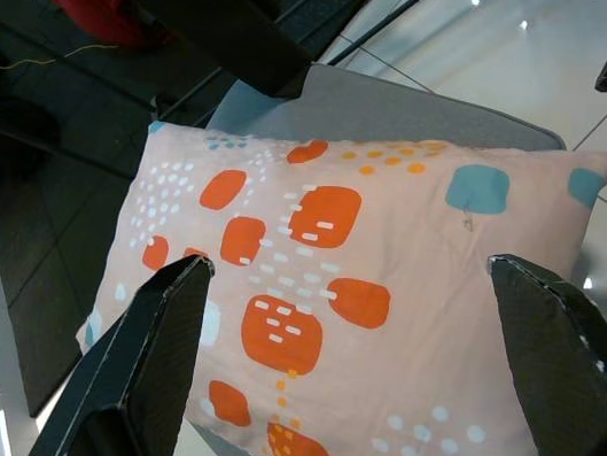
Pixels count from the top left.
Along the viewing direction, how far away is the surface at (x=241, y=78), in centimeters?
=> 67.7 centimeters or so.
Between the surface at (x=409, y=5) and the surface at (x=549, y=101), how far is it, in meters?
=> Looks like 0.412 meters.
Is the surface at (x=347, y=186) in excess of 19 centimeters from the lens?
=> Yes
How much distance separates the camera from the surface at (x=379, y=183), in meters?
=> Roughly 0.424 meters.
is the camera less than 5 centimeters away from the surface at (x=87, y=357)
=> No
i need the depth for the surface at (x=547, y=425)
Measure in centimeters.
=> That's 8.7 centimeters.
